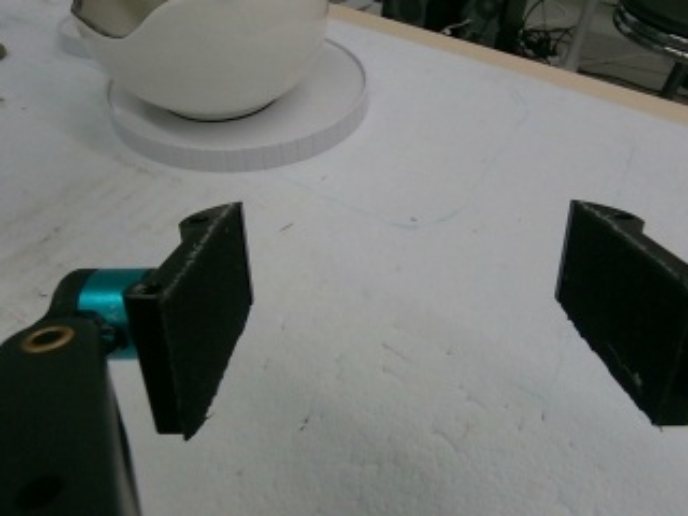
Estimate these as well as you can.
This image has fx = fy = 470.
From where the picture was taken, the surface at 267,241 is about 9.0 in away.
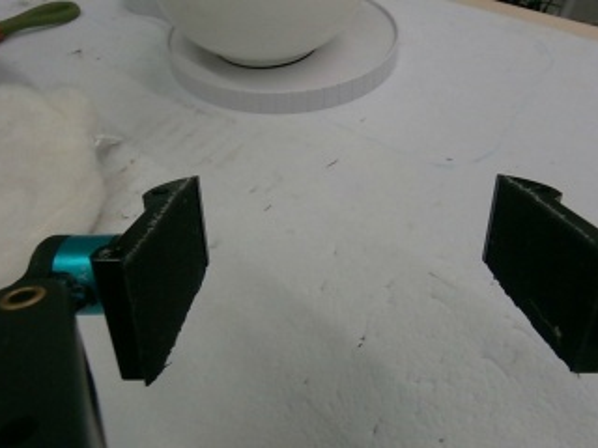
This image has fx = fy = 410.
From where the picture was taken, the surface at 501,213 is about 4.1 in away.
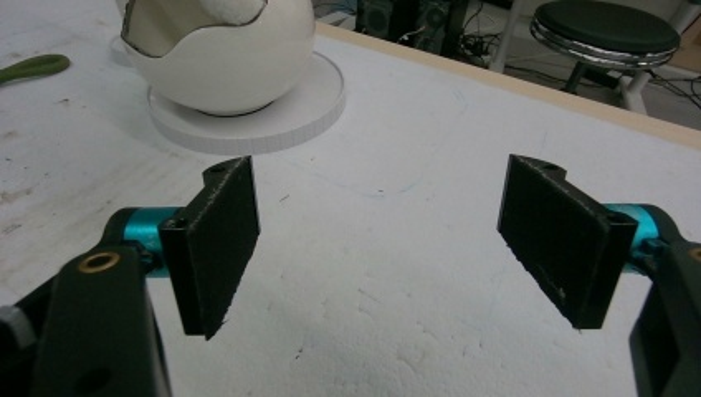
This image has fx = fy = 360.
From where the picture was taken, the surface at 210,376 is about 6.3 in away.
